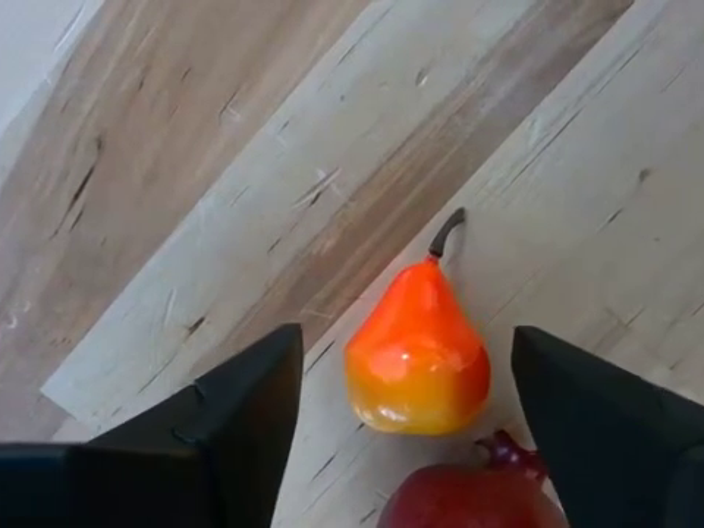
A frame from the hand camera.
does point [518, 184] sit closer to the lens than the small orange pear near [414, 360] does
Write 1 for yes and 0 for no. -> 0
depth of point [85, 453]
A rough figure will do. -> I'd say 36 mm.
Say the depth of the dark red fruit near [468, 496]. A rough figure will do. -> About 95 mm.
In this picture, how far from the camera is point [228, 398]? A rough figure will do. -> The camera is 70 mm from point [228, 398].
